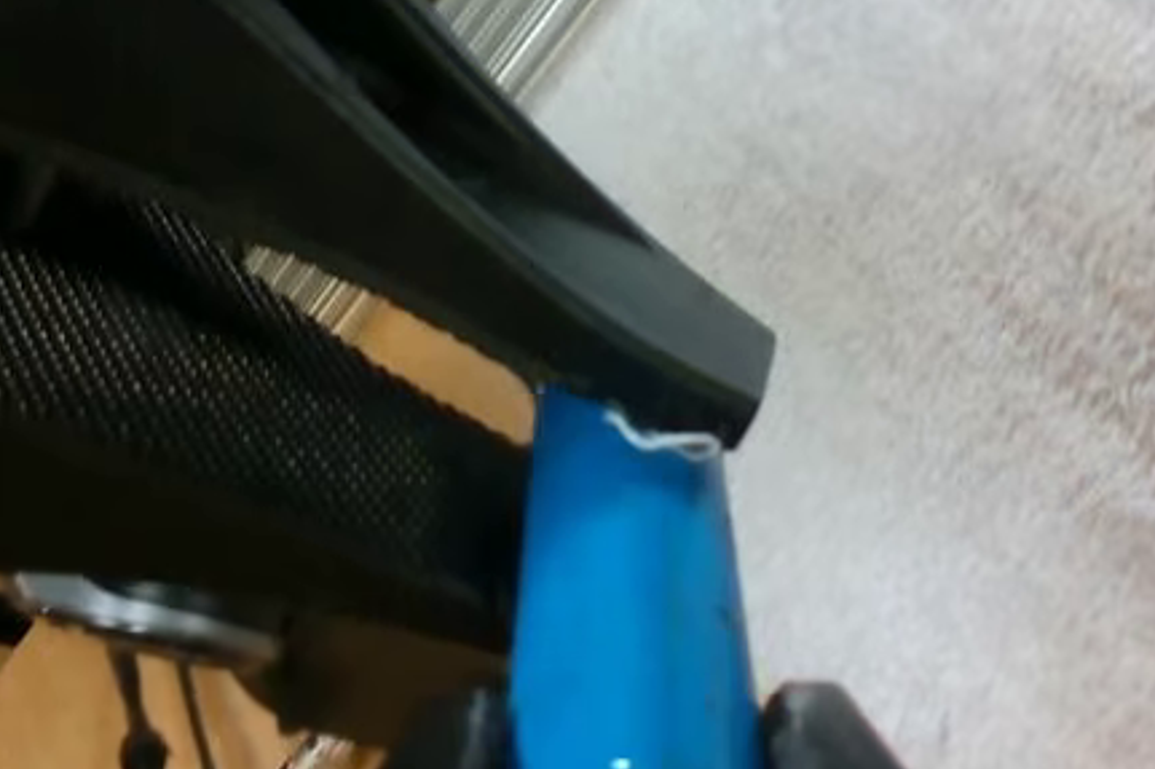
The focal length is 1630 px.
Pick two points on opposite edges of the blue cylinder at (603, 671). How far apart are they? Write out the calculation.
True size: about 1.6 cm
Endpoints: (513, 671), (749, 671)
Size in pixels = 749 - 513 = 236 px
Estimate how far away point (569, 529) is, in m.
0.126
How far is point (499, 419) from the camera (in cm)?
60.7
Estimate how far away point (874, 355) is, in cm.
48.4
